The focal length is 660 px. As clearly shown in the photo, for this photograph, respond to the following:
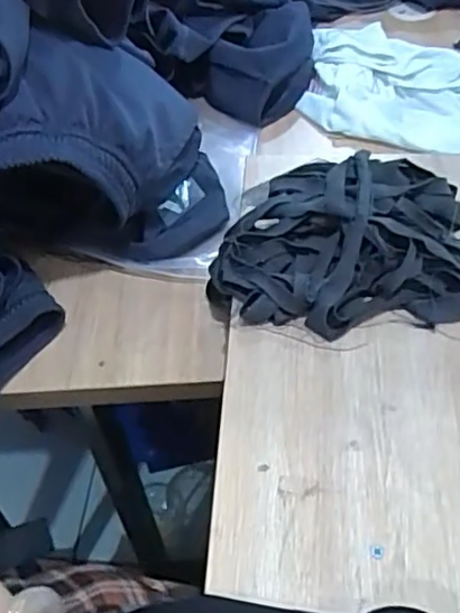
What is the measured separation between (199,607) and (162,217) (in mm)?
342

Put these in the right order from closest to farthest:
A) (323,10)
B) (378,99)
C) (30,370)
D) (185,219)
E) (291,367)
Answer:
1. (291,367)
2. (30,370)
3. (185,219)
4. (378,99)
5. (323,10)

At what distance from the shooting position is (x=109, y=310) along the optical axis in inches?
23.15

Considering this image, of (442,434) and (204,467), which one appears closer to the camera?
(442,434)

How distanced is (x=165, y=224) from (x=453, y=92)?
375mm

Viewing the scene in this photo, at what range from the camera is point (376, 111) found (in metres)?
0.709

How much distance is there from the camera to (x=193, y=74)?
2.480 ft

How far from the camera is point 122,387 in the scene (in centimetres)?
54.2

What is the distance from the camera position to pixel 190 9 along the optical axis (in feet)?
2.591

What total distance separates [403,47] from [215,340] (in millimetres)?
462

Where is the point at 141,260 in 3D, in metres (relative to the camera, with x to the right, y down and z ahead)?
(-0.081, -0.043, 0.606)

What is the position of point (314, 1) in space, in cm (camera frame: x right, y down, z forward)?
(12.1, -43.2, 88.5)

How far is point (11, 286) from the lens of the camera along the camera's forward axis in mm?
557

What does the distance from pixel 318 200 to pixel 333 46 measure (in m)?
0.342

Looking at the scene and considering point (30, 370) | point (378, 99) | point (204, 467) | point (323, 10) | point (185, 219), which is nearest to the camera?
point (30, 370)

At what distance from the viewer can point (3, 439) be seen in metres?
1.343

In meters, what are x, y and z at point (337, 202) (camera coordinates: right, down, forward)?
(0.084, -0.083, 0.513)

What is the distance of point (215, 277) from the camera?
0.552 m

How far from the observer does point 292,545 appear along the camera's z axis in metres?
0.420

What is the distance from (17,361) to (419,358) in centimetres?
31.5

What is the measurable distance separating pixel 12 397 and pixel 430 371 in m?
0.326

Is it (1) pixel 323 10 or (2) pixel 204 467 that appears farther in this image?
(2) pixel 204 467

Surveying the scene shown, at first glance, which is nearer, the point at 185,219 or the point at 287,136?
the point at 185,219
